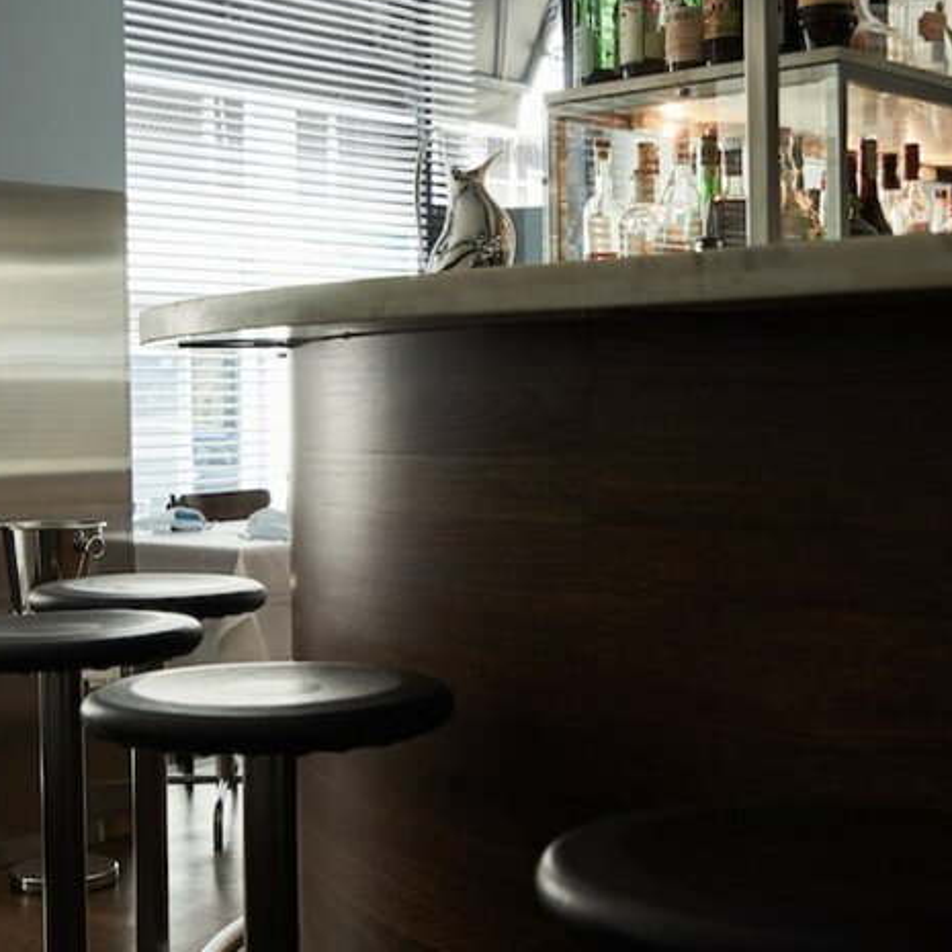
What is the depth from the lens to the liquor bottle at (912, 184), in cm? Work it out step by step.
Edges: (910, 142), (910, 234)
Real span across the line of sight ~ 21.3 cm
Span in pixels = 234 - 142 = 92 px
Focal length ~ 1750 px
Distance = focal length * real span / span in pixels = 1750 * 21.3 / 92 = 405.2 cm
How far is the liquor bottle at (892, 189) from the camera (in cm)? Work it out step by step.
Edges: (890, 151), (890, 225)
Real span across the line of sight ~ 16.7 cm
Span in pixels = 225 - 151 = 74 px
Distance = focal length * real span / span in pixels = 1750 * 16.7 / 74 = 394.9 cm
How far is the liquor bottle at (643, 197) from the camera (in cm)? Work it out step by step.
Edges: (640, 141), (640, 255)
Real span across the line of sight ~ 21.4 cm
Span in pixels = 255 - 141 = 114 px
Distance = focal length * real span / span in pixels = 1750 * 21.4 / 114 = 328.5 cm
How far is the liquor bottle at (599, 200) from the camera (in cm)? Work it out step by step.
Edges: (601, 140), (601, 259)
Real span across the line of sight ~ 23.2 cm
Span in pixels = 259 - 140 = 119 px
Distance = focal length * real span / span in pixels = 1750 * 23.2 / 119 = 341.2 cm
